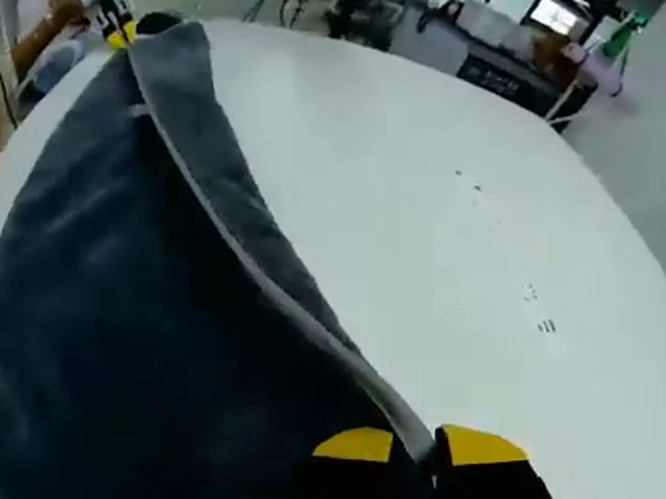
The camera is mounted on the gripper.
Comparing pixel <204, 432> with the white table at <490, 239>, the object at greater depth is the white table at <490, 239>.
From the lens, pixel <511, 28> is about 172.2 centimeters away.
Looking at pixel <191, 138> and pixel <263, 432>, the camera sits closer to pixel <263, 432>.
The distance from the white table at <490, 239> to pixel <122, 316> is 34.2 centimeters.
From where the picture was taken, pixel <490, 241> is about 33.7 centimeters away.
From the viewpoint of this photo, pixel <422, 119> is 49.3 centimeters away.
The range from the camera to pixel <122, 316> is 16.4 centimeters.
